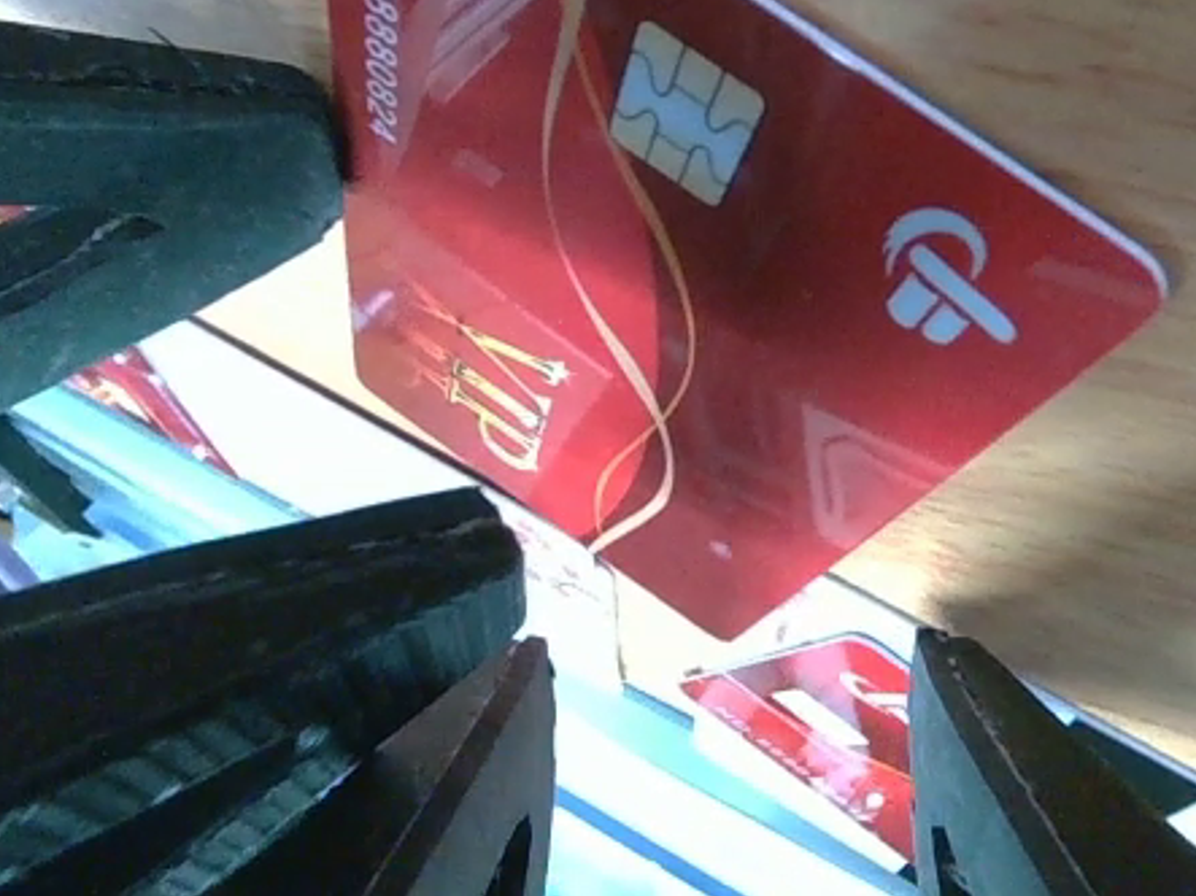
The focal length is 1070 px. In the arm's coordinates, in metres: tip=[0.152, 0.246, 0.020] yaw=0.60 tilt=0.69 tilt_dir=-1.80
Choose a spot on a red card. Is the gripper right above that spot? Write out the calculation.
Red card: pixel (705, 290)
Spot straight below the gripper: (798, 582)
Gap right in the picture ≈ -0.008 m
Gap up in the picture ≈ 0.039 m
Picture right, in the arm's axes = (cos(yaw), sin(yaw)) = (cos(0.60), sin(0.60)) = (0.825, 0.565)
Picture up, in the arm's axes = (-sin(yaw), cos(yaw)) = (-0.565, 0.825)
Move = gap right * picture right + gap up * picture up = -0.008 * (0.825, 0.565) + 0.039 * (-0.565, 0.825) = (-0.029, 0.028) m
Target = tip + move = (0.152, 0.246) + (-0.029, 0.028) = (0.123, 0.274) m
Length of the move = sqrt((-0.029)^2 + 0.028^2) = 0.040 m
Lined up (within 0.02 m)? 0.040 >= 0.02, so no
